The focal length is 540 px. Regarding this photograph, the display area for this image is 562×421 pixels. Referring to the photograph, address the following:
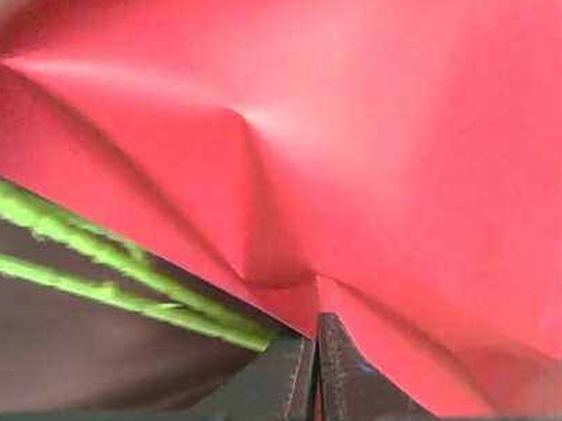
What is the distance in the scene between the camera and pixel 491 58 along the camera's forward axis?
0.781 ft

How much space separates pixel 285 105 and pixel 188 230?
0.190ft

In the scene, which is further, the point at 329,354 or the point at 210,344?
the point at 210,344

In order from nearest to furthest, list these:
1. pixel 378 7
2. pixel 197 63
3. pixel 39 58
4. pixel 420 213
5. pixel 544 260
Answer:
1. pixel 39 58
2. pixel 197 63
3. pixel 378 7
4. pixel 420 213
5. pixel 544 260

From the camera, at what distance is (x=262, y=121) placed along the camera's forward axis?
0.197 meters

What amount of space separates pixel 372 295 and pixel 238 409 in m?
0.151

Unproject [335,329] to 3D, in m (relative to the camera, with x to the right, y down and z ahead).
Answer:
(0.012, 0.027, 0.120)

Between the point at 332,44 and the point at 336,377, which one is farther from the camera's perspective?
the point at 332,44

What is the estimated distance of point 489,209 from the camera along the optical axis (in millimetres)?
255

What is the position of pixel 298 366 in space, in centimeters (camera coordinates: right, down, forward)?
(0.3, 2.9, 9.7)

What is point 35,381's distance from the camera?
0.214 m

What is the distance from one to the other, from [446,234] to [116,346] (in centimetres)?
15.2

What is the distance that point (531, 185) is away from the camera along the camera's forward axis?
0.265 m

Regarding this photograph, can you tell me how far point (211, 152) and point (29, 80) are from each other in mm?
57

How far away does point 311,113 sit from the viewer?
0.206 metres

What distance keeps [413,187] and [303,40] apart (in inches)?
3.01

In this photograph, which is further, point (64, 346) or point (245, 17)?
point (64, 346)

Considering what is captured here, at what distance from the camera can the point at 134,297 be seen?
22.0 centimetres

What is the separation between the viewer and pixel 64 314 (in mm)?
213

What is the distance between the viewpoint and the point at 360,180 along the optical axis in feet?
0.709

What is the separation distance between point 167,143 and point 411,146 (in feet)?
0.336

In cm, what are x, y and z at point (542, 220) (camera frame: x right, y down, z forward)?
(13.7, 0.5, 27.3)

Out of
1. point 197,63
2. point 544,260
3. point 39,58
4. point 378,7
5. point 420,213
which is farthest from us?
point 544,260
